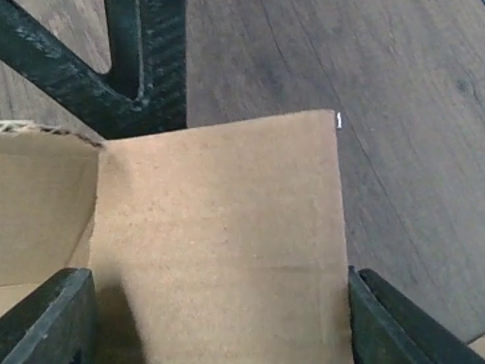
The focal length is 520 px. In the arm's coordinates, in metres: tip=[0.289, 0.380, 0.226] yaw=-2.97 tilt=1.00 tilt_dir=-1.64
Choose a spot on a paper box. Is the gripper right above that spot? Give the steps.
Paper box: pixel (205, 231)
Spot straight below the gripper: (216, 298)
Gap right in the picture ~ -0.002 m
Gap up in the picture ~ 0.012 m
Picture right, in the arm's axes = (cos(yaw), sin(yaw)) = (cos(-2.97), sin(-2.97)) = (-0.985, -0.171)
Picture up, in the arm's axes = (-sin(yaw), cos(yaw)) = (0.171, -0.985)
Move = gap right * picture right + gap up * picture up = -0.002 * (-0.985, -0.171) + 0.012 * (0.171, -0.985) = (0.004, -0.011) m
Target = tip + move = (0.289, 0.380) + (0.004, -0.011) = (0.293, 0.369) m
Distance to move = sqrt(0.004**2 + (-0.011)**2) = 0.012 m
Lined up (within 0.02 m)? 0.012 < 0.02, so yes
